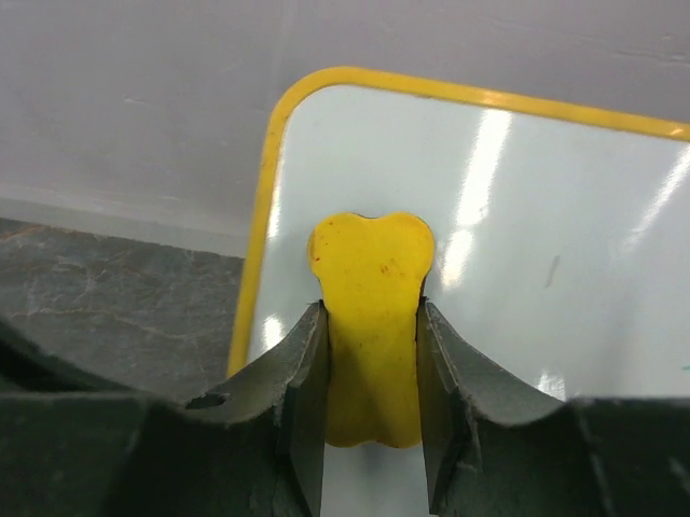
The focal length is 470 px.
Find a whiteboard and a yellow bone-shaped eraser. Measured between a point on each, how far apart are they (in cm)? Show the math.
Whiteboard: pixel (635, 275), depth ≈ 15.7 cm
Yellow bone-shaped eraser: pixel (368, 253), depth ≈ 13.8 cm
Difference across the image ≈ 9.0 cm
Depth difference = 15.7 - 13.8 = 1.9 cm
Total distance = sqrt(difference across the image^2 + depth difference^2) = sqrt(9.0^2 + 1.9^2) = 9.2 cm
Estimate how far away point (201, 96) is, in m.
0.29
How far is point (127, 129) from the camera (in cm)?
31.6
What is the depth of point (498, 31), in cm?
23.6
